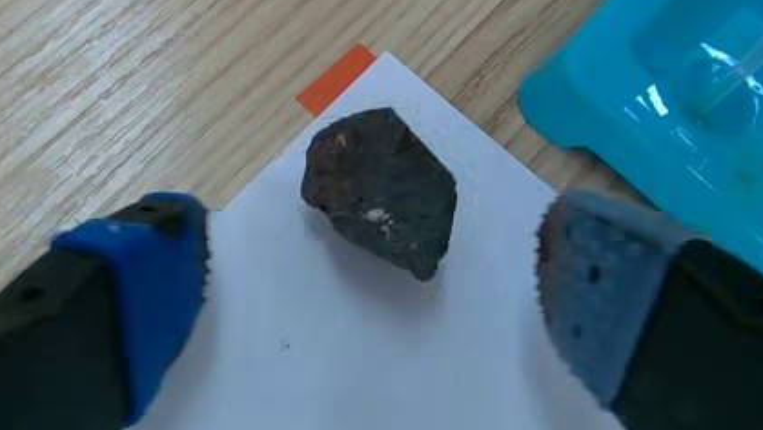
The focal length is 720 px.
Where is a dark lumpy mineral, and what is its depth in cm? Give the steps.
Location: (386, 194)
Opposite edges: (324, 130), (445, 251)
Apparent size = √((445 - 324)² + (251 - 130)²) = 171 px
Real size ≈ 2.8 cm
Distance = focal length · real size / apparent size = 720 · 2.8 / 171 = 11.8 cm
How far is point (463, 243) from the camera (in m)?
0.13
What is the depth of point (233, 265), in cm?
12.4
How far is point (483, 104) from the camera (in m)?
0.14
